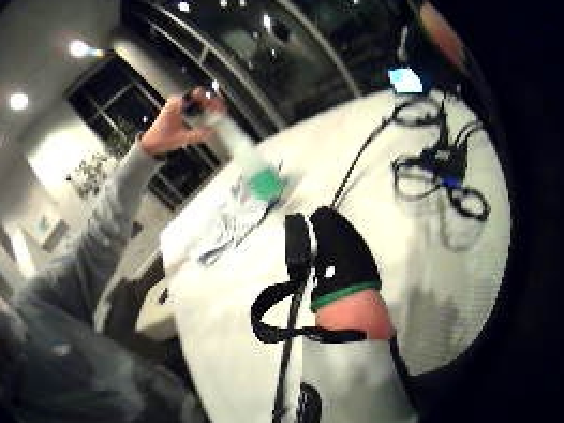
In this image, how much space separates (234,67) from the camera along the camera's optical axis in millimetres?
1726

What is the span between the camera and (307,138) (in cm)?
68.0

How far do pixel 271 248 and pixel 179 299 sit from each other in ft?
0.797

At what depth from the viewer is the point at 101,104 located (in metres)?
1.538

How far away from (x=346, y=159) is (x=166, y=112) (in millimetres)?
408

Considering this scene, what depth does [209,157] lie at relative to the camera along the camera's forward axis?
133.27 inches

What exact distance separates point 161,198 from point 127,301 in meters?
1.943

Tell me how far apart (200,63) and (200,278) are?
3009mm

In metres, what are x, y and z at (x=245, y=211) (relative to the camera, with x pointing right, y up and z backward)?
(-0.089, 0.000, -0.409)

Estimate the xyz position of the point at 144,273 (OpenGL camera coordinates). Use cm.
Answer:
(-230.7, -115.8, -212.2)

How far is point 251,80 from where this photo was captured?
1.960 metres

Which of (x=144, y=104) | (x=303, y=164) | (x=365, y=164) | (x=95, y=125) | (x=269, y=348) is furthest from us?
(x=144, y=104)

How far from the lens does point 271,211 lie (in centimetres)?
40.2

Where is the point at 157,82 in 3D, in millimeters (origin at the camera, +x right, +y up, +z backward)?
(-1817, 2146, -1687)

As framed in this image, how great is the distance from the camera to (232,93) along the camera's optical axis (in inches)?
88.27

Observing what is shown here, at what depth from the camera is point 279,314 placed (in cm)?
18.4

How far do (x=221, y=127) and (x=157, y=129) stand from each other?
128mm

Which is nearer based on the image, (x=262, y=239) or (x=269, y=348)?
(x=269, y=348)

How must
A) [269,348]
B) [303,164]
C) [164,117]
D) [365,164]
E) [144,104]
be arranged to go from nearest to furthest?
[269,348] < [164,117] < [365,164] < [303,164] < [144,104]

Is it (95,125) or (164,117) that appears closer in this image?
(164,117)

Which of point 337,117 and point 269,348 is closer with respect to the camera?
point 269,348

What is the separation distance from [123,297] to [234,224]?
106.69 inches

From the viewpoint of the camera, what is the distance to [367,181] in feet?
0.977
